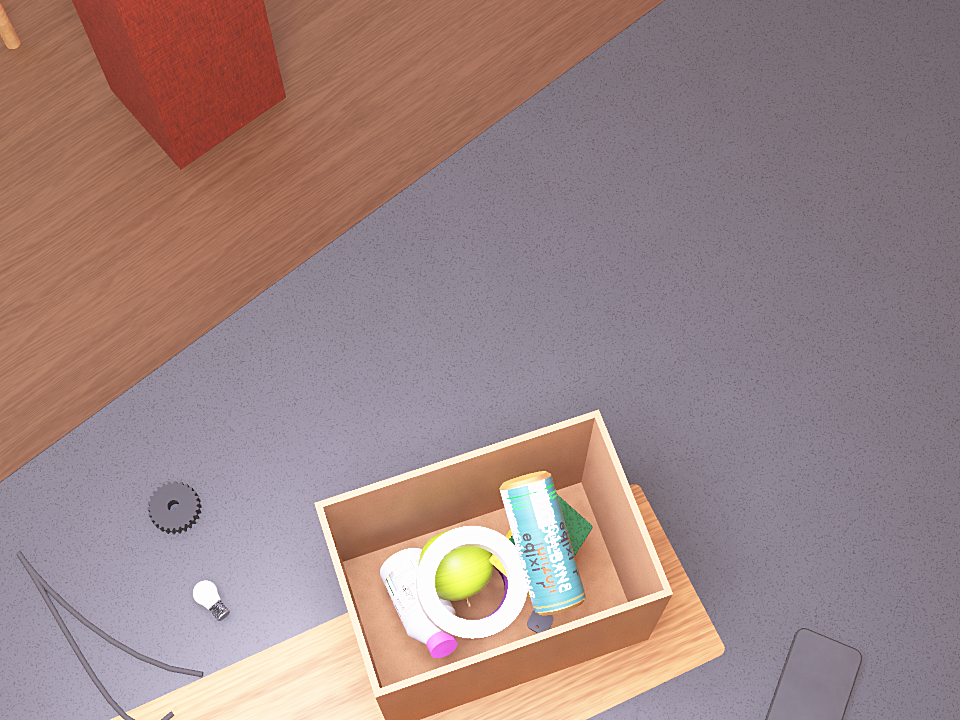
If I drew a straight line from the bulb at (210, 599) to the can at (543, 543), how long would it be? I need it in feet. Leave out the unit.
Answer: 1.4
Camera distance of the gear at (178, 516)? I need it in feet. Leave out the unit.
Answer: 5.3
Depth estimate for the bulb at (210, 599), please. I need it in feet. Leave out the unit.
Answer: 5.1
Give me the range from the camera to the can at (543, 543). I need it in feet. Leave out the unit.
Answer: 4.5
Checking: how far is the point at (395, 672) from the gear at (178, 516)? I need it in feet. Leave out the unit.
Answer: 1.0
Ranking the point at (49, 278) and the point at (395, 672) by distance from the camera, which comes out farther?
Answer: point at (49, 278)
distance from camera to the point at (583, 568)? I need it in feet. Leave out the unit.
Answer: 5.2
